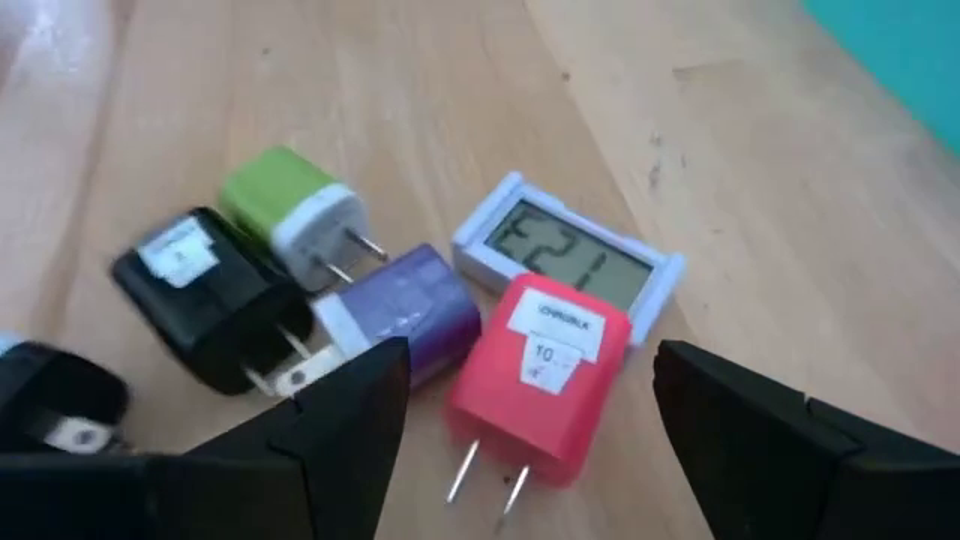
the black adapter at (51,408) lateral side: Left
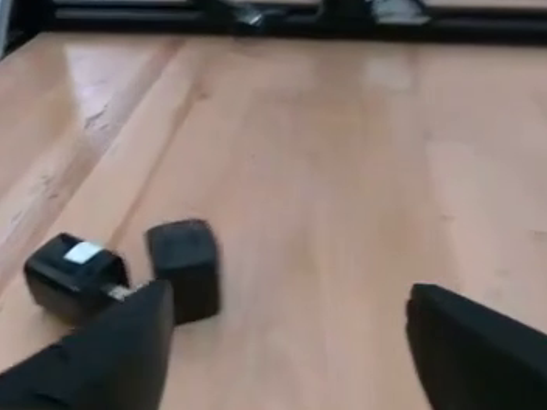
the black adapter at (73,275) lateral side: Left
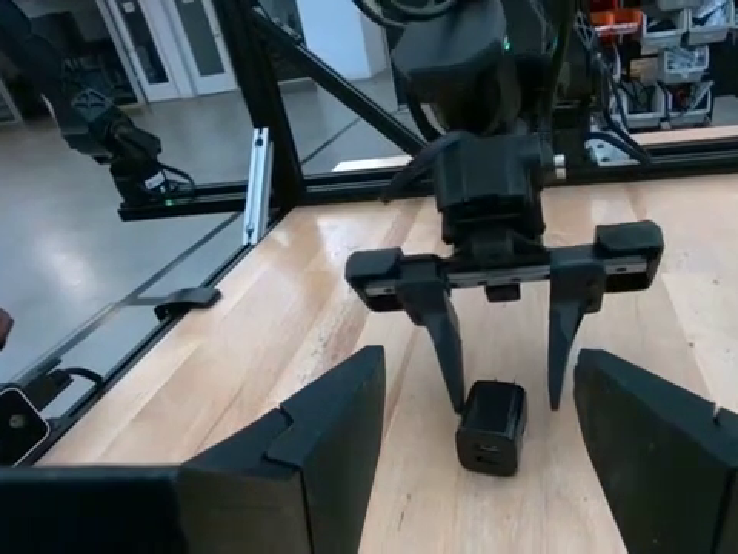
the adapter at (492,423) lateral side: Right
